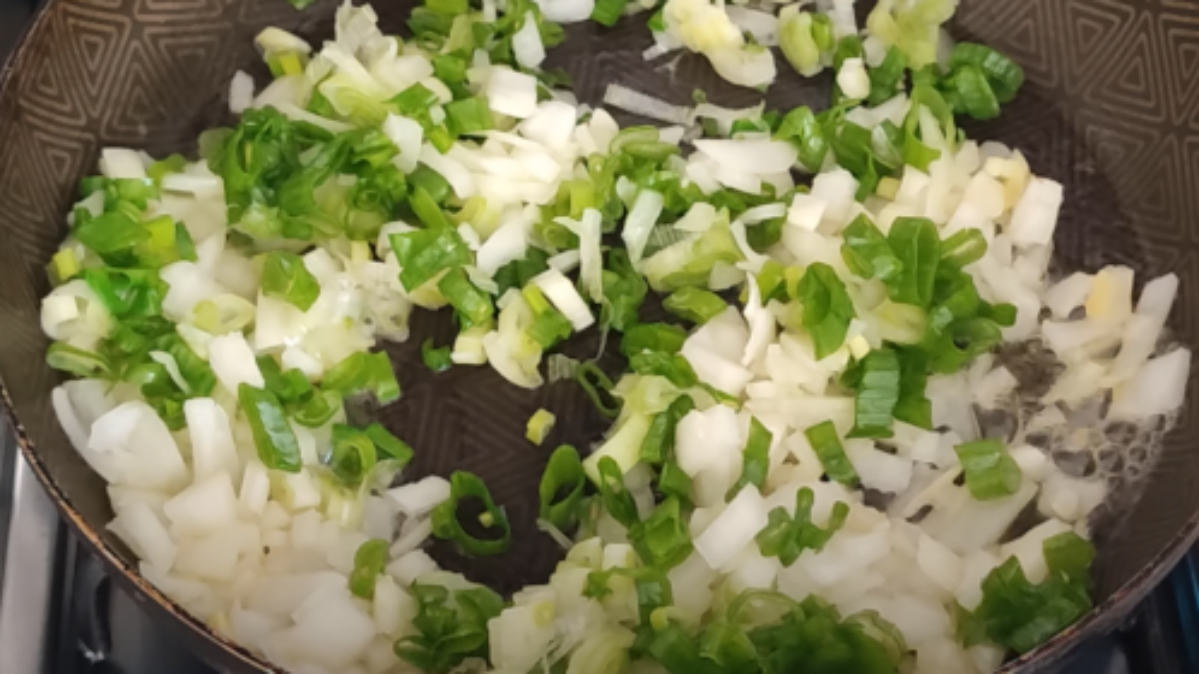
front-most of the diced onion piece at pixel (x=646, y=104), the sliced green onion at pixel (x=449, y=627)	sliced green onion
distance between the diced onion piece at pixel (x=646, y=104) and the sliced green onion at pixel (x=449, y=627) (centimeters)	14.8
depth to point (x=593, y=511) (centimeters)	42.8
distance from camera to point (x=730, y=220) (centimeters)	46.3
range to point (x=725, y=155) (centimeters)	47.2
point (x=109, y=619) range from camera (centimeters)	42.0
